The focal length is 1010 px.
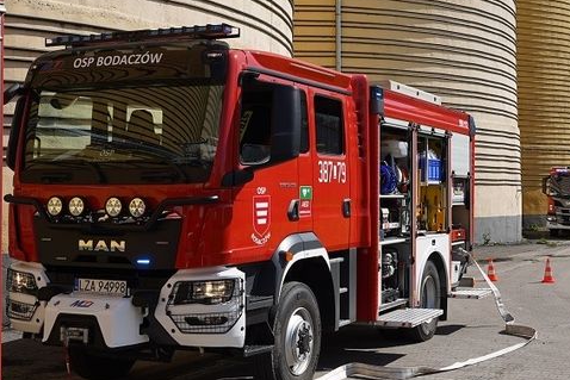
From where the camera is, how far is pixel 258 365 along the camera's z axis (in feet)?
28.9

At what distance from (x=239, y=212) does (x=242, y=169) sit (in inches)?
13.8

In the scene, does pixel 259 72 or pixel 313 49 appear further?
pixel 313 49

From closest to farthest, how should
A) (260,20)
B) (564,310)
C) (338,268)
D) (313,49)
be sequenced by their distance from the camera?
1. (338,268)
2. (564,310)
3. (260,20)
4. (313,49)

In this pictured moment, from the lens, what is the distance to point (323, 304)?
393 inches

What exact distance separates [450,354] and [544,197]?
36.1 metres

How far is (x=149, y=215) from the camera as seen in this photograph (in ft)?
26.7

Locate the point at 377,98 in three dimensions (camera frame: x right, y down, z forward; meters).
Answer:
(0.99, -0.98, 10.64)

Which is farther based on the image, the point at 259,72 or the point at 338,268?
the point at 338,268

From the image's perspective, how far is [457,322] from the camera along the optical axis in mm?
14384

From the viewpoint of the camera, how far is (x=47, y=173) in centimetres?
865

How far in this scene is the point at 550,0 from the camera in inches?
1838

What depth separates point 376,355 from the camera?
11.5m

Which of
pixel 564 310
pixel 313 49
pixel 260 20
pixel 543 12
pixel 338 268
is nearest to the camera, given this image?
pixel 338 268

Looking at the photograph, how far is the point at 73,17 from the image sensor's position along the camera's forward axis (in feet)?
47.8

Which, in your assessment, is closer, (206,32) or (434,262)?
(206,32)

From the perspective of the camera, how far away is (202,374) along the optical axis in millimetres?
10315

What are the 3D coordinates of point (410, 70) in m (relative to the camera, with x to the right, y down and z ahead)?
(3.91, -3.70, 30.93)

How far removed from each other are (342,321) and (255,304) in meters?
2.04

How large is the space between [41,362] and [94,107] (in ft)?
12.2

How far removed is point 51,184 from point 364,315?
12.3 feet

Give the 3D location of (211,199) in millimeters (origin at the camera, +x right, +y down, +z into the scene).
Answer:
(-576, 72, 7993)

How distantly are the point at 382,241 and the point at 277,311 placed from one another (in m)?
2.50
